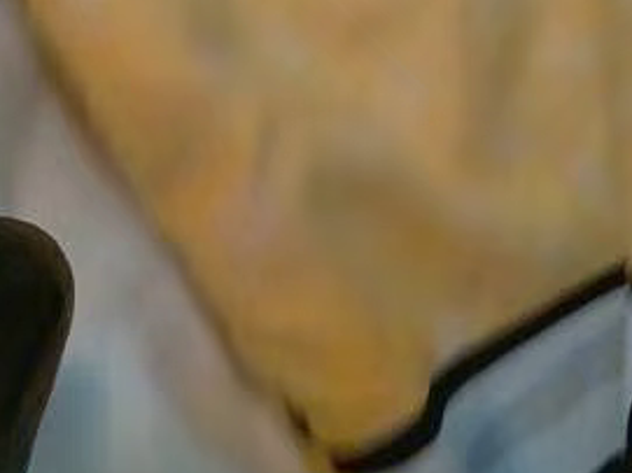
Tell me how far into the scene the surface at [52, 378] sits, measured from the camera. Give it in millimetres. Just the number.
102
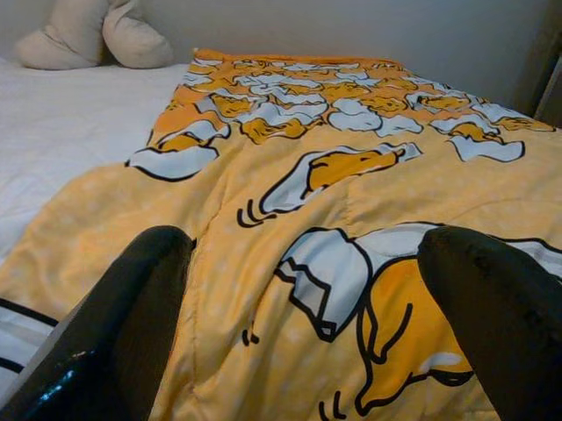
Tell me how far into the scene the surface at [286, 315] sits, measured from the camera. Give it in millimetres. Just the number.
305
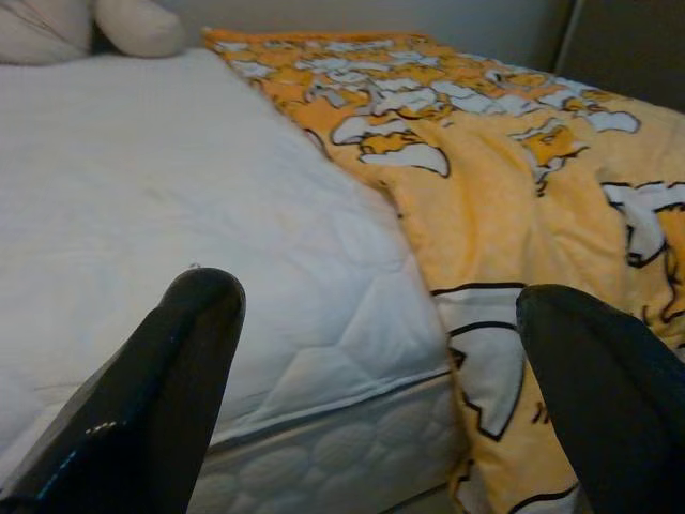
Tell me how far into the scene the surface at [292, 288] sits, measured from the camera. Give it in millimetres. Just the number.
403
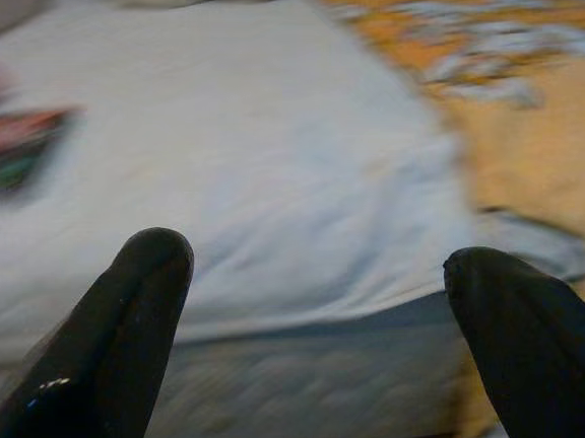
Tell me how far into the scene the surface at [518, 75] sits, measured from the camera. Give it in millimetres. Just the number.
633
